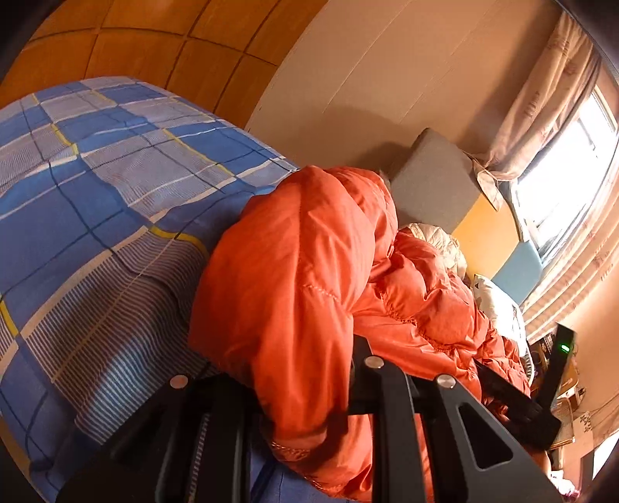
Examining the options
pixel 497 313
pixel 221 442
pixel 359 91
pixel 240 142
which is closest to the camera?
pixel 221 442

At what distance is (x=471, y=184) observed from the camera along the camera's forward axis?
0.872m

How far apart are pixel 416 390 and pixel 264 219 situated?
8.5 cm

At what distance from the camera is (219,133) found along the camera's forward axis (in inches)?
14.31

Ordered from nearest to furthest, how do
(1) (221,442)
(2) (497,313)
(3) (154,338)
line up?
(1) (221,442) → (3) (154,338) → (2) (497,313)

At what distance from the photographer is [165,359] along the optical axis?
11.9 centimetres

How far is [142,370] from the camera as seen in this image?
105 mm

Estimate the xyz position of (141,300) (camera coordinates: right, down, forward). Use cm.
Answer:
(-11.0, 2.8, 12.9)

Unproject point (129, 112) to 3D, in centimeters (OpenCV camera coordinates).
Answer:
(-31.8, -26.2, 27.5)

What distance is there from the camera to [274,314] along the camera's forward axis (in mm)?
70

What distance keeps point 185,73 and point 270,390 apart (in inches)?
43.72

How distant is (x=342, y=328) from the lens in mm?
76

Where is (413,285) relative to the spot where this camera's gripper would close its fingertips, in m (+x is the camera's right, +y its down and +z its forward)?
(0.098, -0.010, 0.072)

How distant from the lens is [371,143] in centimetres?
121.2

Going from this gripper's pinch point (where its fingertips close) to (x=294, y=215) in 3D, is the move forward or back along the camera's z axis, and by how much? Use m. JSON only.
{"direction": "back", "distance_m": 0.035}

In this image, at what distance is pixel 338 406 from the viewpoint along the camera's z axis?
0.065 metres

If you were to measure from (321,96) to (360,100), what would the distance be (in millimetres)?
229

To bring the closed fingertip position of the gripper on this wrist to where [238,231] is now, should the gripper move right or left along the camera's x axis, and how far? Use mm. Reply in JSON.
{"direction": "left", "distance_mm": 26}

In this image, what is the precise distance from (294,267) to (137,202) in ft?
0.636

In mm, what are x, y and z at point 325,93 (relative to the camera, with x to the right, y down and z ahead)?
(104, -961, 1148)

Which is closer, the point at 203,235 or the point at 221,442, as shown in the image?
the point at 221,442

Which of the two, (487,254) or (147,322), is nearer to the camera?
(147,322)

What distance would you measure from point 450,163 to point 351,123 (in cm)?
61.1

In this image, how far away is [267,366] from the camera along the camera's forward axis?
65 mm

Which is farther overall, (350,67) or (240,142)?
(350,67)

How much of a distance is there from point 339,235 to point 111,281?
155 mm

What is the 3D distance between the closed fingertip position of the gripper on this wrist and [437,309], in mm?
153
